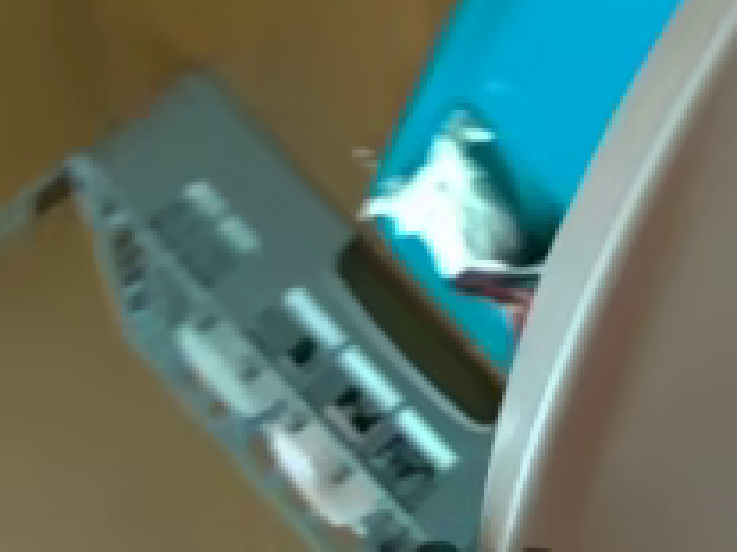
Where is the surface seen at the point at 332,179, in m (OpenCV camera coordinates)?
(-0.021, -0.062, 0.744)

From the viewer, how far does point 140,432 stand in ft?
4.026

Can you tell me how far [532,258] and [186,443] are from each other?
0.755m

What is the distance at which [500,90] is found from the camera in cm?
49.0

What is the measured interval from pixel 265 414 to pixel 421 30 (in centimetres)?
55.2

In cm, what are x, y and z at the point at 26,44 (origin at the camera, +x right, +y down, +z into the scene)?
(-24.7, -17.0, 86.0)

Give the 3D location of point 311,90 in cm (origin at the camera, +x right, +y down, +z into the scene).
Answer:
(-3.1, -10.8, 67.3)

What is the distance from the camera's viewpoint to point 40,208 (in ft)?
4.108

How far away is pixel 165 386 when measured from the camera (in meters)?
1.238

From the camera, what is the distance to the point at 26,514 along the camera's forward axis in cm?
117.7

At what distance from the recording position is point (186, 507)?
1.215m

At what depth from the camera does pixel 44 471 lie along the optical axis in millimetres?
1192

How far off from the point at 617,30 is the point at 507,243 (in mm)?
167

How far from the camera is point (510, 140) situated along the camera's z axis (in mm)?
510

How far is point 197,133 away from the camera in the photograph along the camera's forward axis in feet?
2.567

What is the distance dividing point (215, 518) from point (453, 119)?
30.81 inches

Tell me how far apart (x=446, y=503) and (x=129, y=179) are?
11.46 inches
